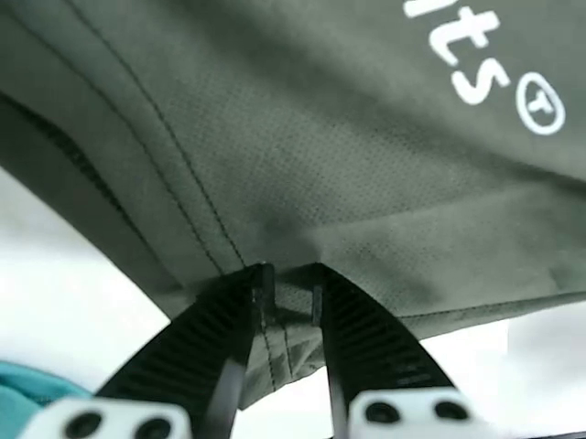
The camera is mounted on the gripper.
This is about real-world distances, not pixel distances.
Question: How far would I have to move to get from the spot at x=253, y=265 to the spot at x=194, y=380 in a straight line? Roughly is fine. Answer in a sentence.
Answer: The spot at x=253, y=265 and the spot at x=194, y=380 are 5 centimeters apart.

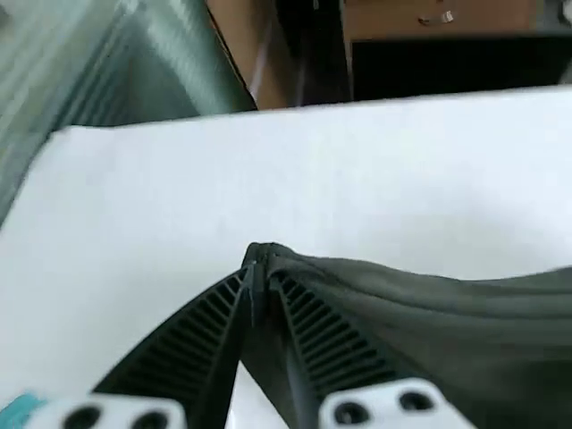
Question: How far would I have to move to get from the spot at x=347, y=351 to the spot at x=522, y=189 in a straight line? Roughly is fine. Answer in a sentence.
Answer: The spot at x=347, y=351 and the spot at x=522, y=189 are 36 centimeters apart.

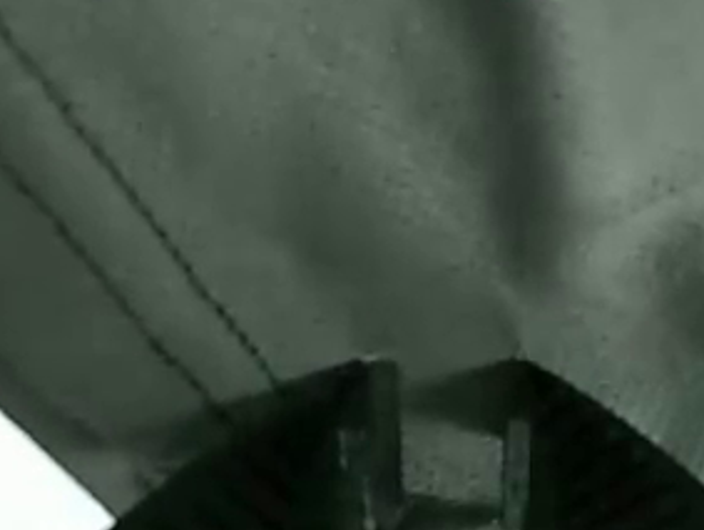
Question: How far would I have to move to get from the spot at x=175, y=309 to the spot at x=491, y=155 in a straight line? Roughly is fine. Answer in a sentence.
Answer: The spot at x=175, y=309 and the spot at x=491, y=155 are 4 centimeters apart.

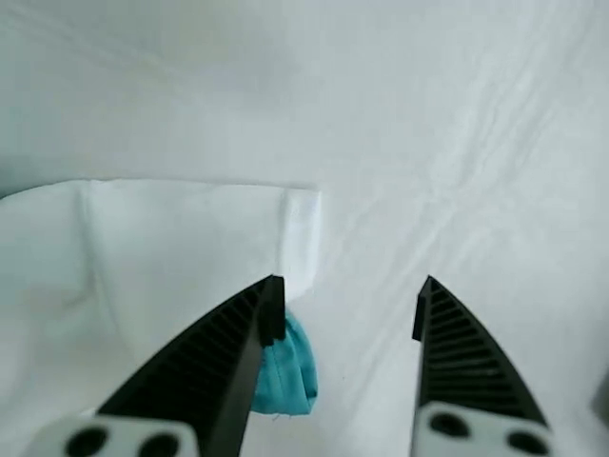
Question: How far would I have to move to get from the spot at x=208, y=326 to the spot at x=67, y=103 in a straight line? Roughly is fine. Answer in a sentence.
Answer: The spot at x=208, y=326 and the spot at x=67, y=103 are 15 centimeters apart.

